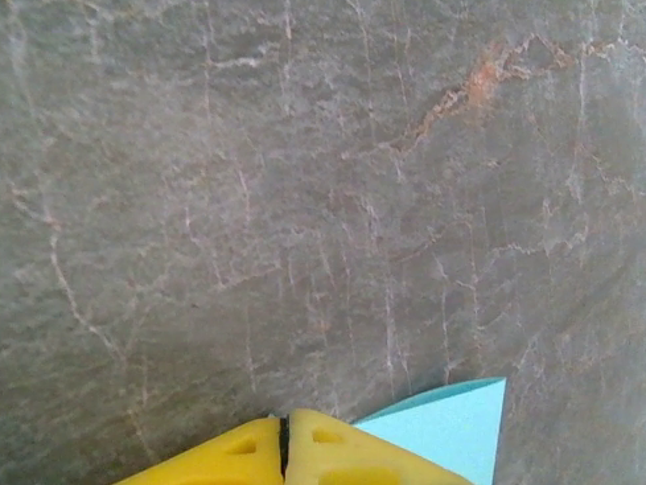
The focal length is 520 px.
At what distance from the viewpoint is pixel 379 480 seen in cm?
7.0

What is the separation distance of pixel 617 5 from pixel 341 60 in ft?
0.47

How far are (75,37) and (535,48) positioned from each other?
5.00 inches

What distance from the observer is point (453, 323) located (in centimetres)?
13.3

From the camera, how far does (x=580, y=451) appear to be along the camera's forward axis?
0.687 ft

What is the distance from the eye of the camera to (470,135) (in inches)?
5.09

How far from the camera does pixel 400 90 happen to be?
109 millimetres

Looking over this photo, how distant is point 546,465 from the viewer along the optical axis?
0.612 ft

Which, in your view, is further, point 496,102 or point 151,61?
point 496,102

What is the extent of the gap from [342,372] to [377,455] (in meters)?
0.03

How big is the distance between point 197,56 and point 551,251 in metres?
0.14

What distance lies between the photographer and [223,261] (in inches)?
3.24

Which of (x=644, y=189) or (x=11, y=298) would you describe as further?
(x=644, y=189)

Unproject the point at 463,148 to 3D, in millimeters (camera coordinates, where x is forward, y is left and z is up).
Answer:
(128, -34, 23)

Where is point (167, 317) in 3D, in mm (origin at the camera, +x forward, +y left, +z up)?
(76, 23, -11)

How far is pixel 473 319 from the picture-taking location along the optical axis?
0.14 metres

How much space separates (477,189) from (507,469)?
92 mm

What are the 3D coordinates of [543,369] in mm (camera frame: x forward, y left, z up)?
(176, -73, -42)

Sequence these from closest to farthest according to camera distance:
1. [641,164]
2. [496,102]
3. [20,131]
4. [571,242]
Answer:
[20,131] < [496,102] < [571,242] < [641,164]

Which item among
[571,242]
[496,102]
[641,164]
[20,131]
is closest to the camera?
[20,131]

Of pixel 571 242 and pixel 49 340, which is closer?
pixel 49 340

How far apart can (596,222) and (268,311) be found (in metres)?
0.15

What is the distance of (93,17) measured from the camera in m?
0.06
